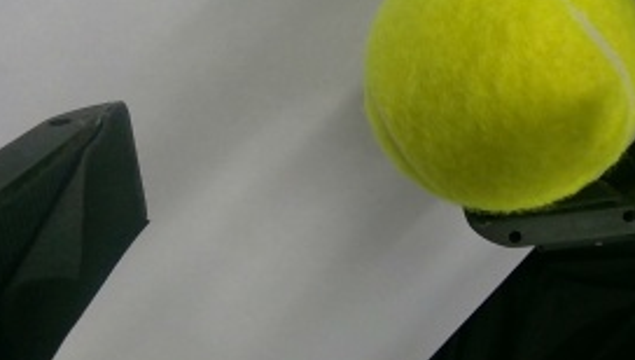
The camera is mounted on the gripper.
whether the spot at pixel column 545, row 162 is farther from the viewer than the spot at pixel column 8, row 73 No.
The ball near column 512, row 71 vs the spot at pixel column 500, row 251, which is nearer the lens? The ball near column 512, row 71.
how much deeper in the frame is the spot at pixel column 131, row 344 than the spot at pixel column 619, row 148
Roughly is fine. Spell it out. Nine centimetres.
